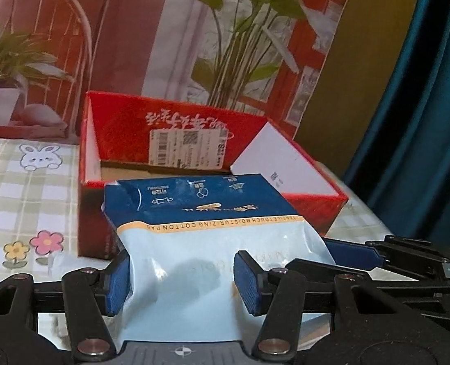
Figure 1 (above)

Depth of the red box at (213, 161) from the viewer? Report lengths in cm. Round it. About 52 centimeters
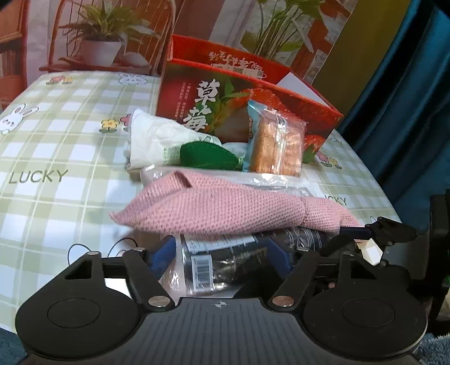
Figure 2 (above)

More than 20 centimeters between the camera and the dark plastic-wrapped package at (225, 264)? No
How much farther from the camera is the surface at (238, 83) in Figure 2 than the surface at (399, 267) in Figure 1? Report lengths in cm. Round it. 6 centimeters
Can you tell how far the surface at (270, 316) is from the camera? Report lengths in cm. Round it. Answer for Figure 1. About 7 centimeters
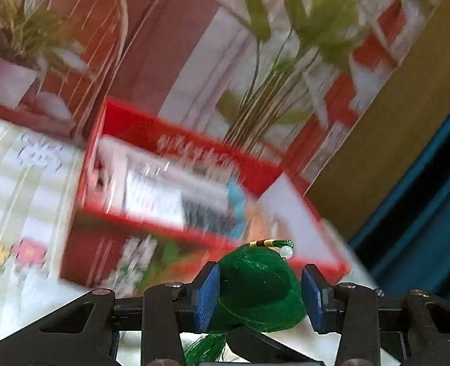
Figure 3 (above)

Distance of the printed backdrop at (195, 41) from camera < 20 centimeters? No
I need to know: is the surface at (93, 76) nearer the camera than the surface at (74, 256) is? No
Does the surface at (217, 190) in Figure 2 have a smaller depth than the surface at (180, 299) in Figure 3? No
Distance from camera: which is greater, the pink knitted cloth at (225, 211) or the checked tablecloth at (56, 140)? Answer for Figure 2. The checked tablecloth
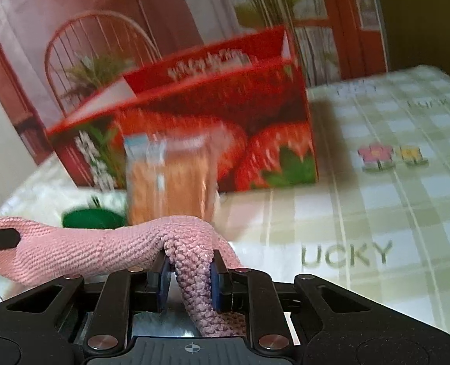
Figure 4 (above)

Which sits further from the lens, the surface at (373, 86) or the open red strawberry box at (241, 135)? The surface at (373, 86)
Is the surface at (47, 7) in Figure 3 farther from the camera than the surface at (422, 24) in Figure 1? No
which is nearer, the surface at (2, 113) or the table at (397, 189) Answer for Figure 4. The table at (397, 189)
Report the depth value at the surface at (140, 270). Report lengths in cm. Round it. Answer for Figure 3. About 27 centimeters
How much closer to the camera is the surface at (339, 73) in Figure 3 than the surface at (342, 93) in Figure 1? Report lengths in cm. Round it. 12 centimeters
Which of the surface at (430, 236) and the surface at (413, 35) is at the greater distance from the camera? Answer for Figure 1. The surface at (413, 35)
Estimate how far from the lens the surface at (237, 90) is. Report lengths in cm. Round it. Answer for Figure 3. About 62 centimeters
